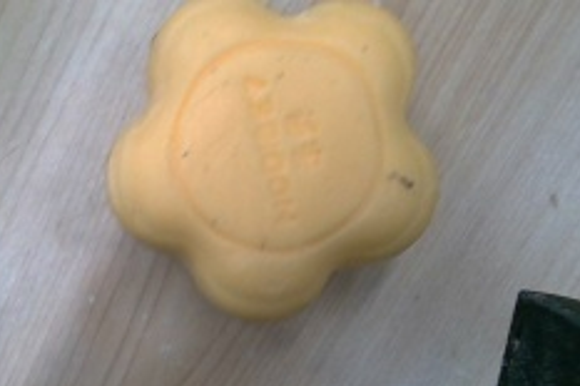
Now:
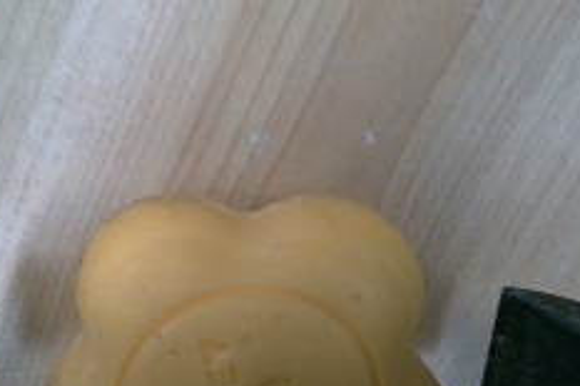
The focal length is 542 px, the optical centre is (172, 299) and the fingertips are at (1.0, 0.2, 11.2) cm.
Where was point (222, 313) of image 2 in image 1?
[263, 56]
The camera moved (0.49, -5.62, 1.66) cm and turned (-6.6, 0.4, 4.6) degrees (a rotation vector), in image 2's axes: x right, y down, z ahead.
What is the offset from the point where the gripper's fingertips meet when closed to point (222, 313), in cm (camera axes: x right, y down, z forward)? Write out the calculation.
In image 1: (263, 56)
Lens distortion: small
With the camera's turn undone = (263, 56) rotated by (6.6, -0.4, -4.6) degrees = (241, -30)
Parallax in y = -30 - 313 = -343 px
Pixels from centre = -30 - 299 = -329 px
Depth = (focal length · move down - pixels from centre · move ahead) / parallax = (542 · (-5.62) - (-329) · 1.66) / (-343) = (-3046.04 - (-546.14)) / (-343) = -2499.9 / (-343) = 7.3 cm
Right of the camera = (x - centre x) · depth / focal length = (222 - 172) · 7.3 / 542 = 0.7 cm
Down from the camera = (y - centre y) · depth / focal length = (313 - 299) · 7.3 / 542 = 0.2 cm
From the fingertips = (right, down, depth) - fingertips = (0.7, 0.2, 7.3) - (1.0, 0.2, 11.2) = (-0.3, 0.0, -3.9) cm
Between the fingers? maybe
